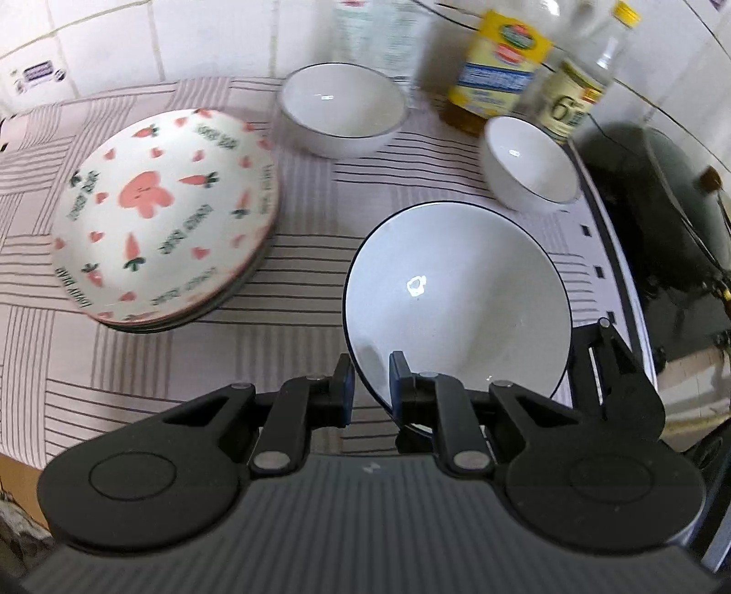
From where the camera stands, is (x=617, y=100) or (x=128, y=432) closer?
(x=128, y=432)

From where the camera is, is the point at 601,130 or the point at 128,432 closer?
the point at 128,432

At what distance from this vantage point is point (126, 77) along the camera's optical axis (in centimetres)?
28.3

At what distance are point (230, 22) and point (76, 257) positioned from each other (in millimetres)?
279

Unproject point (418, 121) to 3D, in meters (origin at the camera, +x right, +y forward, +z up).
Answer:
(0.064, 0.394, 0.211)

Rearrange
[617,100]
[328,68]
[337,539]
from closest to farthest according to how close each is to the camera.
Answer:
[337,539], [328,68], [617,100]

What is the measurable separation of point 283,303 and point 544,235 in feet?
1.01

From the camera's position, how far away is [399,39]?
27.8 cm

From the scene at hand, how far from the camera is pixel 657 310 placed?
47.6 cm

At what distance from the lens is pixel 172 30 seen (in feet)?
0.81

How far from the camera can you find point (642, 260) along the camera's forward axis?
0.39 metres

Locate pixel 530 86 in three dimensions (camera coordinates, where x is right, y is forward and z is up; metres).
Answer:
(0.212, 0.353, 0.264)

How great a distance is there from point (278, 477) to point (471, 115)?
0.42 m

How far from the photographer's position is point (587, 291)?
35.8 centimetres

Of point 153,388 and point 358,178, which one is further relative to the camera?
point 358,178

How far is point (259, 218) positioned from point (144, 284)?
4.30 inches

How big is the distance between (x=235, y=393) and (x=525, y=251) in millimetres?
171

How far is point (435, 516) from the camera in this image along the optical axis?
0.05 meters

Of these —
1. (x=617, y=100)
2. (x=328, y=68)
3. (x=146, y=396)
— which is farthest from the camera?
(x=617, y=100)

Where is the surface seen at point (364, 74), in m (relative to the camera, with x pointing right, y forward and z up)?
(-0.003, 0.301, 0.218)

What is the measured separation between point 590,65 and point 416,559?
1.420ft

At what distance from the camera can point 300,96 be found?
30.1cm

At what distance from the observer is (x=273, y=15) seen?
0.26 metres
